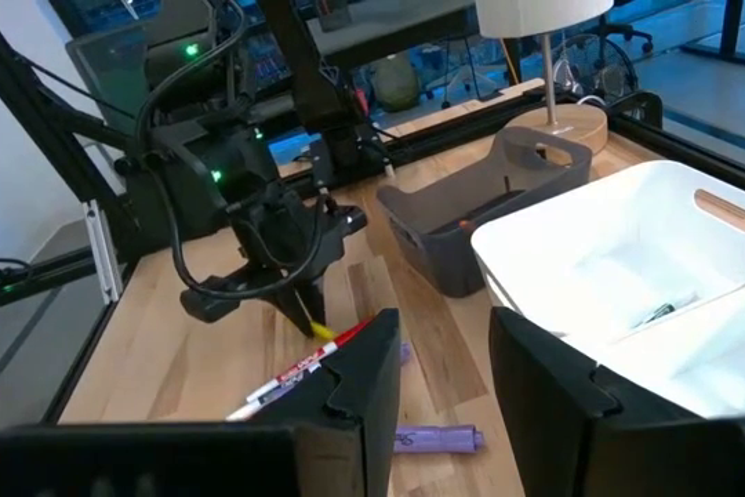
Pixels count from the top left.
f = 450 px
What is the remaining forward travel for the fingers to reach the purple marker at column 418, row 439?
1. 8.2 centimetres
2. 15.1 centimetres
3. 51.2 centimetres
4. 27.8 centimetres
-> 2
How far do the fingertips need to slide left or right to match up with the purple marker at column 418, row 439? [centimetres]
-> 0.3 centimetres to the left
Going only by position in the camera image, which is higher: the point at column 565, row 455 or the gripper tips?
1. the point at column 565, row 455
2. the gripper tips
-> 2
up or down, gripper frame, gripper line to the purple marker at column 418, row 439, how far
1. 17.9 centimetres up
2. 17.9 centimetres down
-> 2
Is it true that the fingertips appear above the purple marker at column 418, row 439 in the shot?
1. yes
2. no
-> 1
